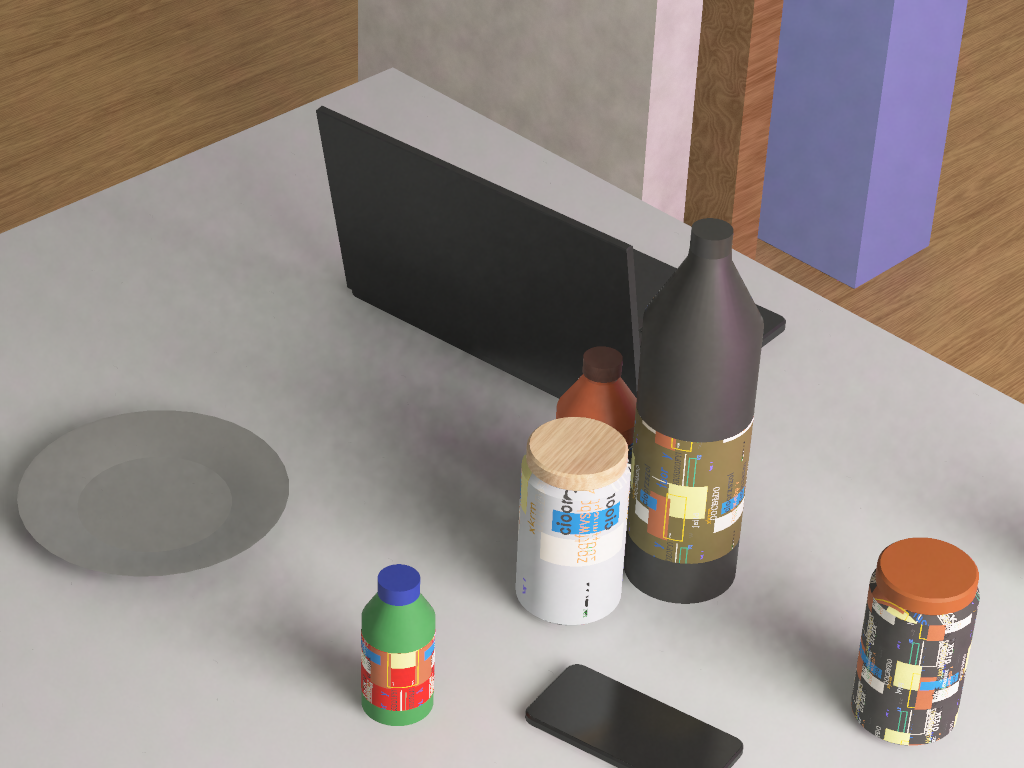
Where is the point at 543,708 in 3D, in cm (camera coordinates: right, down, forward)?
(2.3, 23.4, 179.0)

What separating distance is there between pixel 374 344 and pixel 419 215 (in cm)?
14.6

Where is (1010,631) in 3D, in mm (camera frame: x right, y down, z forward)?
(380, 189, 1890)

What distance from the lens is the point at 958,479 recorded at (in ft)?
6.705

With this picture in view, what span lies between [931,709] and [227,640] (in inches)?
20.45

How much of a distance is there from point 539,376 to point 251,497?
0.938 ft

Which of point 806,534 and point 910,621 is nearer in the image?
point 910,621

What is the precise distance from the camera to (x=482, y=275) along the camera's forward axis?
2076mm

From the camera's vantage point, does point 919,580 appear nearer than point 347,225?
Yes

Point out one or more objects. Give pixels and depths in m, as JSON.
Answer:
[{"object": "jar", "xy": [915, 641], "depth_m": 1.720}, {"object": "bottle", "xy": [693, 425], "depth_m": 1.804}]

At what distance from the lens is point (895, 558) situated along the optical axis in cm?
173.7

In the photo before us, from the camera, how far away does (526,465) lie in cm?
182.7

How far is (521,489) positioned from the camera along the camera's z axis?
72.30 inches

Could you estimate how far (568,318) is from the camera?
2.033 meters

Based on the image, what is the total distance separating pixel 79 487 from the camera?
1.985m

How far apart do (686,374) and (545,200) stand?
0.630m

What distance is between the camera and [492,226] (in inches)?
79.68

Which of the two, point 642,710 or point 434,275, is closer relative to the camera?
point 642,710
